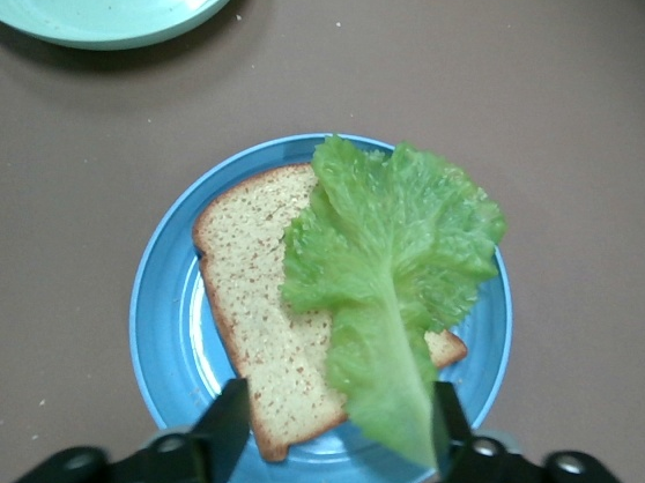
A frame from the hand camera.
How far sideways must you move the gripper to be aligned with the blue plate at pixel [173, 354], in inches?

3.5 to the left

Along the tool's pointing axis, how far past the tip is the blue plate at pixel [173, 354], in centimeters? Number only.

6.1

